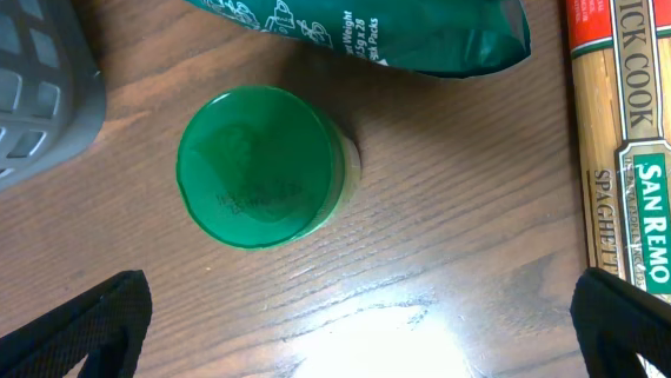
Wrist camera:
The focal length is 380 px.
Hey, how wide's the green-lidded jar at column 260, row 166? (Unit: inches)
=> 2.6 in
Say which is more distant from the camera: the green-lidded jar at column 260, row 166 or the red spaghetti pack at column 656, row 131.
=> the red spaghetti pack
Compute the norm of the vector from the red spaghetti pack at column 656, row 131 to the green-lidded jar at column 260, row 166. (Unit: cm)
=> 18.3 cm
